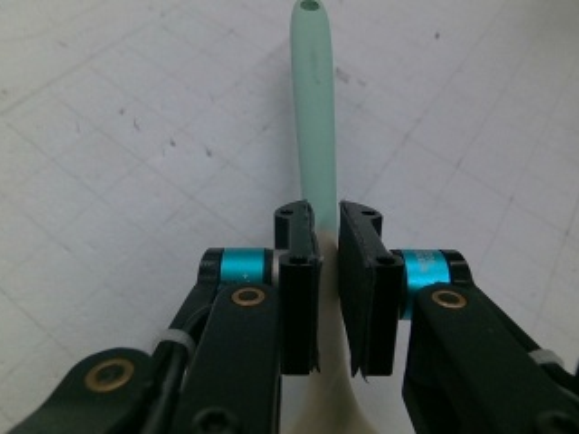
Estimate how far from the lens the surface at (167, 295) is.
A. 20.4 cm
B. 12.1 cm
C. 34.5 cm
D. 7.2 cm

B. 12.1 cm

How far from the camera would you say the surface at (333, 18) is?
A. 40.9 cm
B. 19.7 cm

B. 19.7 cm

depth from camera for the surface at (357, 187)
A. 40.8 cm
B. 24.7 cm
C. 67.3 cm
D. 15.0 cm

D. 15.0 cm

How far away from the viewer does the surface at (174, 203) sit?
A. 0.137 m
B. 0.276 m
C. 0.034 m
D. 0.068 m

A. 0.137 m

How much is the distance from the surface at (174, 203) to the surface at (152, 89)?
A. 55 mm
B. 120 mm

A. 55 mm

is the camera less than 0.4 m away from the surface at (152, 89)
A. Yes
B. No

A. Yes

